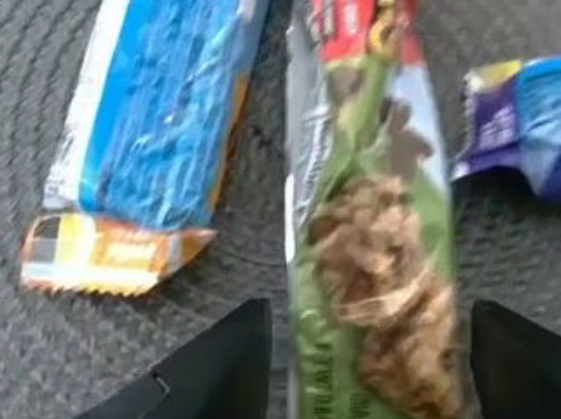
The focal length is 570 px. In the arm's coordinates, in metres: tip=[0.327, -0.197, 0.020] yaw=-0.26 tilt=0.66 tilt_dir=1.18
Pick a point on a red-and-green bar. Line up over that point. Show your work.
Red-and-green bar: at (371, 187)
Where the gripper would land: (372, 323)
Gap right in the image: about -0.001 m
Gap up in the image: about 0.024 m
Image right, in the arm's axes = (cos(yaw), sin(yaw)) = (cos(-0.26), sin(-0.26)) = (0.966, -0.257)
Image up, in the arm's axes = (-sin(yaw), cos(yaw)) = (0.257, 0.966)
Move = gap right * image right + gap up * image up = -0.001 * (0.966, -0.257) + 0.024 * (0.257, 0.966) = (0.005, 0.023) m
Goal = tip + move = (0.327, -0.197) + (0.005, 0.023) = (0.332, -0.174) m
Length of the move = sqrt(0.005^2 + 0.023^2) = 0.024 m
Lined up to begin with (within 0.02 m)? 0.024 >= 0.02, so no
